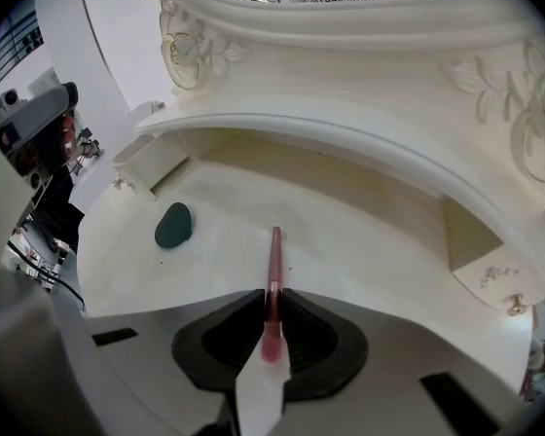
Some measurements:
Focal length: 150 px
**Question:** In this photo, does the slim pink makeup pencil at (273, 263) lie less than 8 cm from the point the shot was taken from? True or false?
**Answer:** false

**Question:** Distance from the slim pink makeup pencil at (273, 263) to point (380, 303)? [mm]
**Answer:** Around 96 mm.

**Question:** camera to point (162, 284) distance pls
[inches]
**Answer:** 4.9 in.

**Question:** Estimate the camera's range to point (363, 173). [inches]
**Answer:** Point (363, 173) sits about 6.9 in away.

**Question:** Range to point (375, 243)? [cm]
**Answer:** Estimated at 12.3 cm.

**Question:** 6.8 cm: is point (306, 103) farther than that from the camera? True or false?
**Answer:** true

